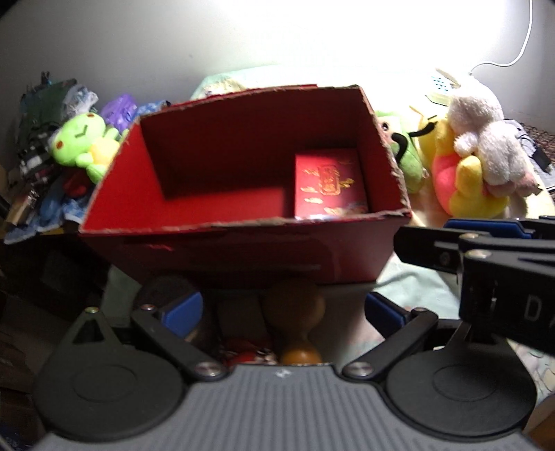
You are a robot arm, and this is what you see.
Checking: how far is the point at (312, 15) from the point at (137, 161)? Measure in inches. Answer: Approx. 20.7 in
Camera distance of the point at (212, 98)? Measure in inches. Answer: Approx. 10.7 in
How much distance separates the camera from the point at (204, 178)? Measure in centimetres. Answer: Approx. 37.1 cm
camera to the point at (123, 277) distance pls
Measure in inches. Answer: Approx. 11.7 in
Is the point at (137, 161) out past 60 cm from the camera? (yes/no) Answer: No
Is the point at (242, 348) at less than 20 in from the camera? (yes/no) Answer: Yes
